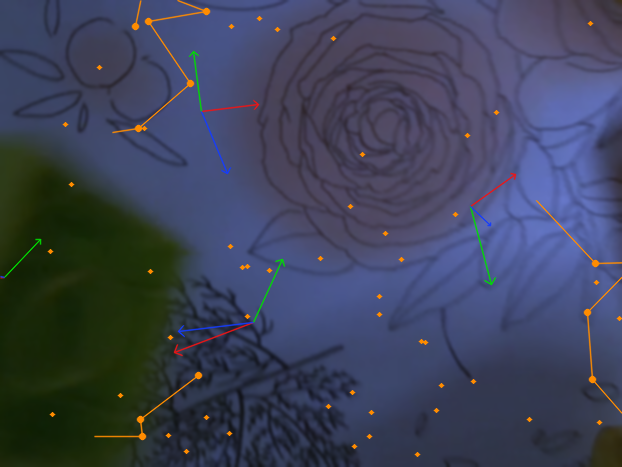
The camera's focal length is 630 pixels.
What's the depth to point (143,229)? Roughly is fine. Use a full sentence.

In camera coordinates, point (143,229) has a depth of 96 millimeters.

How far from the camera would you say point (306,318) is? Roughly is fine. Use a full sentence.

Point (306,318) is at a depth of 98 millimeters.

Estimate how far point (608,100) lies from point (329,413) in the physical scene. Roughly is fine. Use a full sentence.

Taking depth into account, point (329,413) and point (608,100) are 64 millimeters apart.

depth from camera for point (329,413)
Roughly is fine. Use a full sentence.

From the viewpoint of this photo, point (329,413) is 101 millimeters away.

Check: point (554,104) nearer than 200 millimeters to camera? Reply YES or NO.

YES

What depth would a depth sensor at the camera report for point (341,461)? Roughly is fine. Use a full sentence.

From the viewpoint of this photo, point (341,461) is 102 millimeters away.

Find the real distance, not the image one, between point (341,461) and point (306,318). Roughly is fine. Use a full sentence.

The segment joining point (341,461) and point (306,318) has a length of 25 millimeters.

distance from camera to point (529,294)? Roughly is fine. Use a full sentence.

From the lens, point (529,294) is about 97 millimeters away.

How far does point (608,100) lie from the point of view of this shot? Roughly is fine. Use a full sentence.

Seen from the camera, point (608,100) lies at a depth of 92 millimeters.

